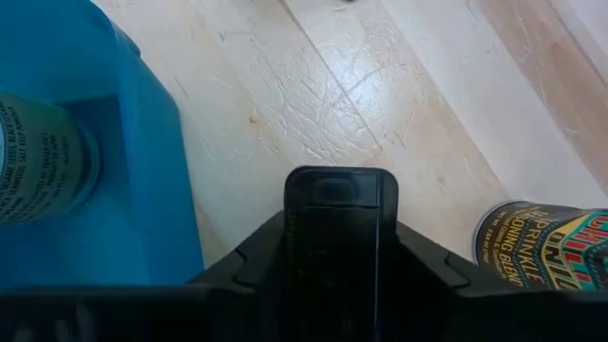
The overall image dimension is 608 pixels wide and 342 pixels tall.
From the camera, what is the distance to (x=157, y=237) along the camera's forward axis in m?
0.10

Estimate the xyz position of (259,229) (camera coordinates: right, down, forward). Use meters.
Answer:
(-0.012, 0.016, 0.087)

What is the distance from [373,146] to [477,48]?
0.257 feet

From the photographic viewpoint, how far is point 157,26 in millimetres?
165

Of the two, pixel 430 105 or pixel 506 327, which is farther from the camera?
pixel 430 105

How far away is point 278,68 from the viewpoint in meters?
0.17

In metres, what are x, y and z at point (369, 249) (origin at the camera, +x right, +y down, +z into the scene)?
(0.017, 0.020, 0.079)

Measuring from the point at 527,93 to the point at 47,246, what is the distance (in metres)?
0.27

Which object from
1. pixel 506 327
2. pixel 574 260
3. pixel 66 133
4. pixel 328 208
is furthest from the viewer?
pixel 66 133

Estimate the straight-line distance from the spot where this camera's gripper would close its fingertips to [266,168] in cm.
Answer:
6.4

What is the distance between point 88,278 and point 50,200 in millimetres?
51

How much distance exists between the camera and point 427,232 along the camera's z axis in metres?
0.16

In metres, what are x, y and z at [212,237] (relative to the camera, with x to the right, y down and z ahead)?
(-0.047, 0.033, 0.160)

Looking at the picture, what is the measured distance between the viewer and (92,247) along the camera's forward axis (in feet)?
0.52

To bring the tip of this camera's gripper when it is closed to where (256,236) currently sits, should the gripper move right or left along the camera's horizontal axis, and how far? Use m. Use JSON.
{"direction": "left", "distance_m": 0.023}

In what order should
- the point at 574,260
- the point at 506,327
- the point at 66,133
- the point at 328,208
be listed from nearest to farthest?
1. the point at 506,327
2. the point at 328,208
3. the point at 574,260
4. the point at 66,133

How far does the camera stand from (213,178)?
16.2 centimetres

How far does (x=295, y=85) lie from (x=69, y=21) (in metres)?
0.10

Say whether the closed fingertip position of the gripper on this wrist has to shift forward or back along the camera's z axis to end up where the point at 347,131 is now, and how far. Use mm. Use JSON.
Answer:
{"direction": "forward", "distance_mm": 55}

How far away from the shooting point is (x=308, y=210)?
3.19 inches

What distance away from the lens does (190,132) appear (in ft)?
0.53

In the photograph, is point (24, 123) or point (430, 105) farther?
point (430, 105)

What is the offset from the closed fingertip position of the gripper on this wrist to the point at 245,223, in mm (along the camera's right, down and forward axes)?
(-41, 8, 52)

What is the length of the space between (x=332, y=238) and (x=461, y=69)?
0.14 metres

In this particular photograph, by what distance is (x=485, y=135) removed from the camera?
0.16 m

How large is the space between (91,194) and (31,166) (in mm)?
44

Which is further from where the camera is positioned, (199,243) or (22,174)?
(199,243)
